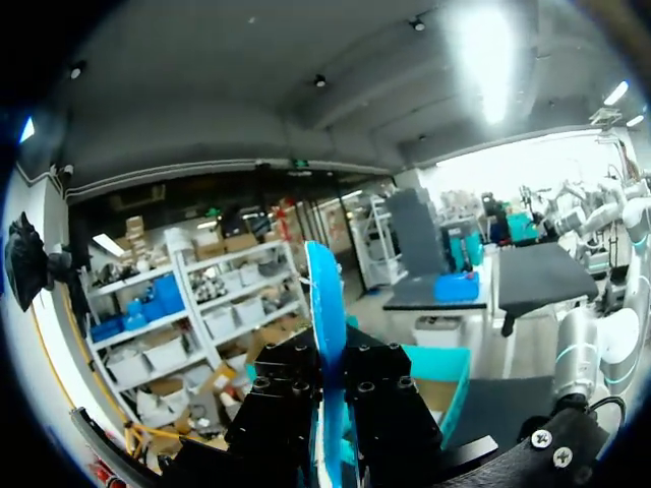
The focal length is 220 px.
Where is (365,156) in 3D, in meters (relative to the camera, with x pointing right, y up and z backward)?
(0.707, 1.966, -4.152)

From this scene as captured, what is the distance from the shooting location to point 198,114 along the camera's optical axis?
1819mm

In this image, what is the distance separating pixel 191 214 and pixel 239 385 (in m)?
3.050

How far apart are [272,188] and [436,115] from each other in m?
3.772

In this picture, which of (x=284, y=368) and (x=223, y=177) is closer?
(x=284, y=368)

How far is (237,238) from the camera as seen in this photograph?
198.0cm

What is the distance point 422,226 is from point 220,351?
2475 mm

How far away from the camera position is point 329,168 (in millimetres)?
4002

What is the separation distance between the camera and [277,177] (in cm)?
346.6

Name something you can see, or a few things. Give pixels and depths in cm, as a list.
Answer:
- flat blue insole (326,295): 9.4 cm

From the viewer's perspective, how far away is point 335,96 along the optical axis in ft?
8.121

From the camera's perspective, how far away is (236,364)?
5.795ft

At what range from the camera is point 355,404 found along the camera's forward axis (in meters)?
0.060

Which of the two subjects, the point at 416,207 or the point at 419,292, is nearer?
the point at 419,292

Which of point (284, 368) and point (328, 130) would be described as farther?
point (328, 130)

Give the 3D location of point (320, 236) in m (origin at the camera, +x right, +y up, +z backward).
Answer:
(-0.191, 0.246, -3.799)

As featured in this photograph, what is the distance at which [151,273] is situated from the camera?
4.201ft

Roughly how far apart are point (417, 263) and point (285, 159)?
2674 millimetres
